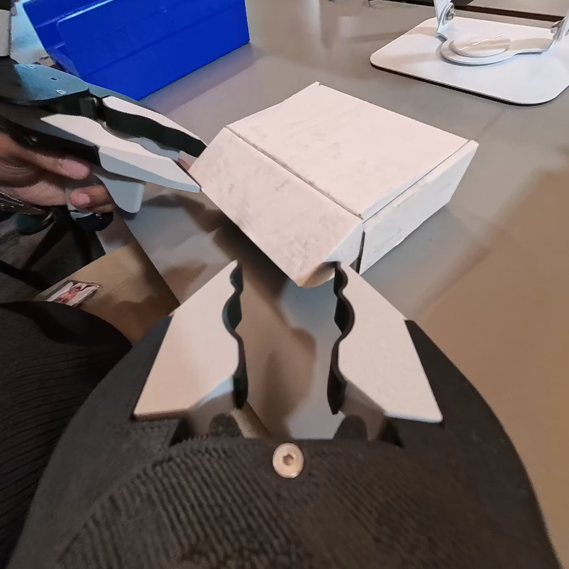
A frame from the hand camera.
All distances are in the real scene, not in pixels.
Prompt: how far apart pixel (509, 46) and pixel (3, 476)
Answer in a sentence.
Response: The vector from pixel (509, 46) to pixel (3, 476) has a length of 602mm.

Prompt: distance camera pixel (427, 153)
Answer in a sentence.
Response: The z-distance from the camera to pixel (427, 153) is 164mm.

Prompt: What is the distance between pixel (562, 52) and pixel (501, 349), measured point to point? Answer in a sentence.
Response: The direct distance between pixel (562, 52) and pixel (501, 349) works out to 380mm.

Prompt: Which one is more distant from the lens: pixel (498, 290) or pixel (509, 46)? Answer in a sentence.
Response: Comparing how far pixel (498, 290) and pixel (509, 46) are from the camera, the farther is pixel (509, 46).

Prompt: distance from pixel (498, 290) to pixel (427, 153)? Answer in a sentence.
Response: As the crow flies, pixel (498, 290) to pixel (427, 153) is 103mm.

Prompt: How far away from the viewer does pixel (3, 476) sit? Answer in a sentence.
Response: Relative to the camera, pixel (3, 476) sits at a depth of 148mm.

